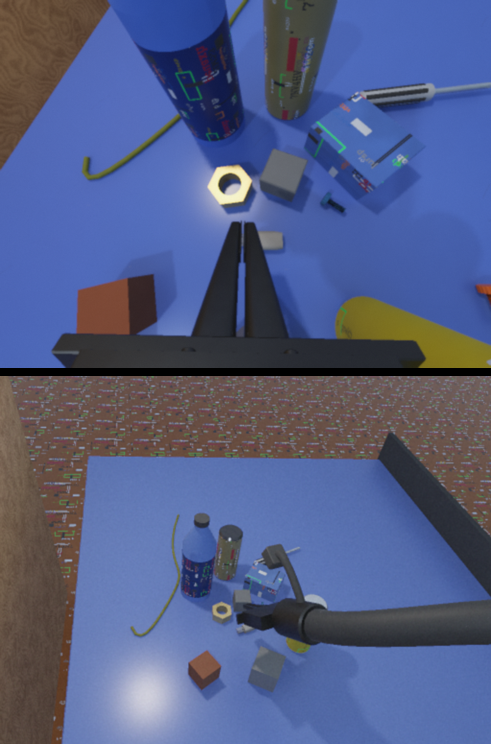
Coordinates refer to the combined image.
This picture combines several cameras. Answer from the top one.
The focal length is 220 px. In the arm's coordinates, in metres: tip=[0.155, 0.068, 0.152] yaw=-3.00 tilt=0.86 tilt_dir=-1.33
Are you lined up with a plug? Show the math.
Plug: at (269, 240)
Going straight down, the gripper lands at: (251, 236)
Gap right in the image ≈ 0.018 m
Gap up in the image ≈ -0.005 m
Image right, in the arm's axes = (cos(yaw), sin(yaw)) = (cos(-3.00), sin(-3.00)) = (-0.990, -0.141)
Image up, in the arm's axes = (-sin(yaw), cos(yaw)) = (0.141, -0.990)
Move = gap right × image right + gap up × image up = 0.018 × (-0.990, -0.141) + (-0.005) × (0.141, -0.990) = (-0.019, 0.002) m
New position = tip + move = (0.155, 0.068) + (-0.019, 0.002) = (0.136, 0.070) m
Distance to move = √((-0.019)² + 0.002²) = 0.019 m
Lined up (within 0.02 m)? 0.019 < 0.02, so yes
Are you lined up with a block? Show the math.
Block: at (282, 174)
Going straight down, the gripper lands at: (251, 236)
Gap right in the image ≈ 0.030 m
Gap up in the image ≈ 0.052 m
Image right, in the arm's axes = (cos(yaw), sin(yaw)) = (cos(-3.00), sin(-3.00)) = (-0.990, -0.141)
Image up, in the arm's axes = (-sin(yaw), cos(yaw)) = (0.141, -0.990)
Move = gap right × image right + gap up × image up = 0.030 × (-0.990, -0.141) + 0.052 × (0.141, -0.990) = (-0.022, -0.056) m
New position = tip + move = (0.155, 0.068) + (-0.022, -0.056) = (0.133, 0.012) m
Distance to move = √((-0.022)² + (-0.056)²) = 0.060 m
Lined up (within 0.02 m)? 0.060 ≥ 0.02, so no
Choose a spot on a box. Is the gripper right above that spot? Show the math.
Box: at (361, 145)
Going straight down, the gripper lands at: (251, 236)
Gap right in the image ≈ 0.098 m
Gap up in the image ≈ 0.076 m
Image right, in the arm's axes = (cos(yaw), sin(yaw)) = (cos(-3.00), sin(-3.00)) = (-0.990, -0.141)
Image up, in the arm's axes = (-sin(yaw), cos(yaw)) = (0.141, -0.990)
Move = gap right × image right + gap up × image up = 0.098 × (-0.990, -0.141) + 0.076 × (0.141, -0.990) = (-0.086, -0.089) m
New position = tip + move = (0.155, 0.068) + (-0.086, -0.089) = (0.069, -0.021) m
Distance to move = √((-0.086)² + (-0.089)²) = 0.124 m
Lined up (within 0.02 m)? 0.124 ≥ 0.02, so no
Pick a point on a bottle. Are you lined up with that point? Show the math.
Bottle: at (190, 62)
Going straight down, the gripper lands at: (251, 236)
Gap right in the image ≈ -0.034 m
Gap up in the image ≈ 0.102 m
Image right, in the arm's axes = (cos(yaw), sin(yaw)) = (cos(-3.00), sin(-3.00)) = (-0.990, -0.141)
Image up, in the arm's axes = (-sin(yaw), cos(yaw)) = (0.141, -0.990)
Move = gap right × image right + gap up × image up = -0.034 × (-0.990, -0.141) + 0.102 × (0.141, -0.990) = (0.048, -0.096) m
New position = tip + move = (0.155, 0.068) + (0.048, -0.096) = (0.203, -0.028) m
Distance to move = √(0.048² + (-0.096)²) = 0.107 m
Lined up (within 0.02 m)? 0.107 ≥ 0.02, so no
